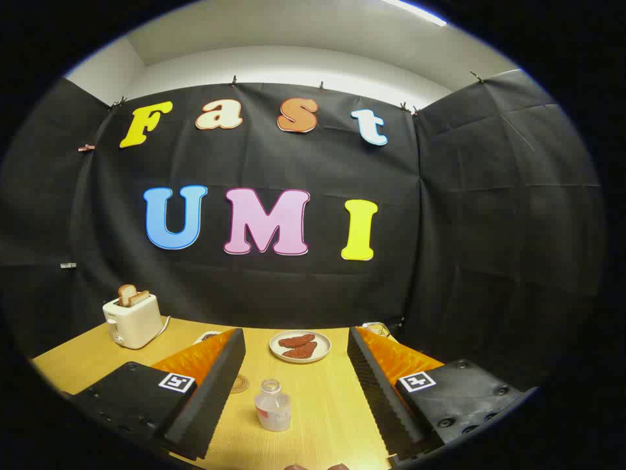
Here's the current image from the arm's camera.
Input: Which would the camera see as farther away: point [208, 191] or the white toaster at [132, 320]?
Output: Point [208, 191]
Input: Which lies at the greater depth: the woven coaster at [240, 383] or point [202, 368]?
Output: The woven coaster at [240, 383]
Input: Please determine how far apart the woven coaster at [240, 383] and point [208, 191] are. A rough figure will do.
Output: 82 cm
